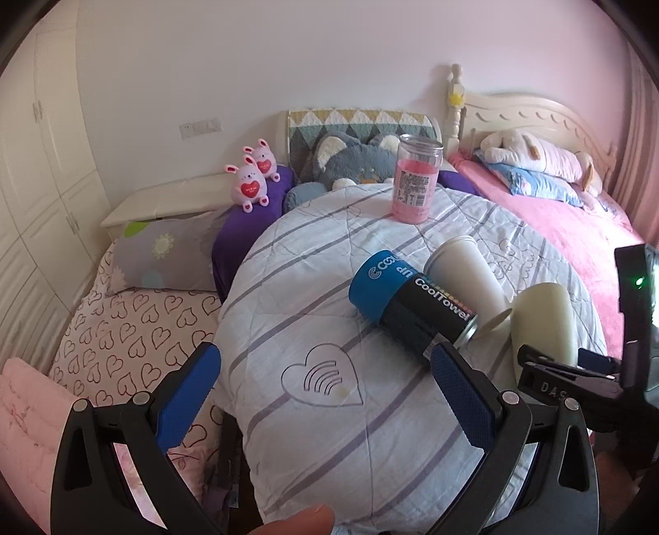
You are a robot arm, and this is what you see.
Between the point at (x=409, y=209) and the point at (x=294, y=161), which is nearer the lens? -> Closer: the point at (x=409, y=209)
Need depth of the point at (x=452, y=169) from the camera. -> 99.8 cm or so.
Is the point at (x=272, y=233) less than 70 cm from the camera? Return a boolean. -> True
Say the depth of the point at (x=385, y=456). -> Its depth is about 15.4 cm.
